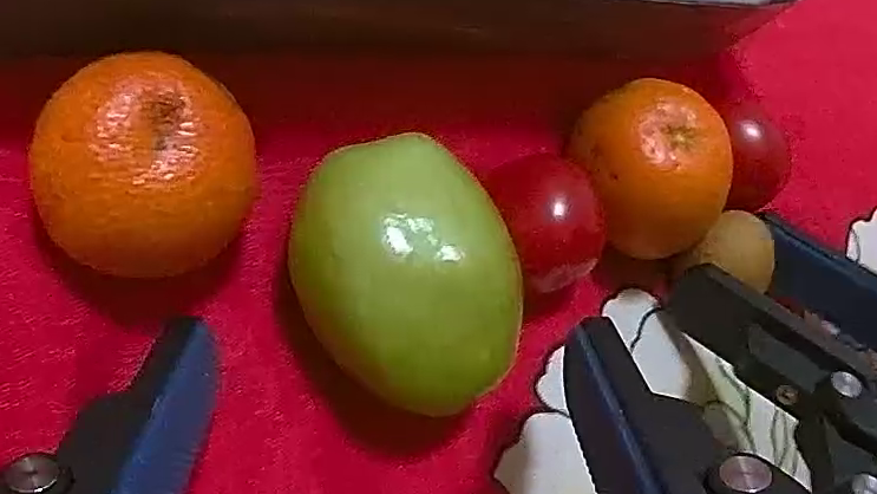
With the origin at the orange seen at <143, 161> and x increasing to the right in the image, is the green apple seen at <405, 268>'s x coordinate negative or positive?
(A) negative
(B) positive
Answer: B
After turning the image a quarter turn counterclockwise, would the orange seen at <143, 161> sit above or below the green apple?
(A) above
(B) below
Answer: B
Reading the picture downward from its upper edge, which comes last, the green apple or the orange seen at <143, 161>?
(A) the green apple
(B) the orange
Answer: A
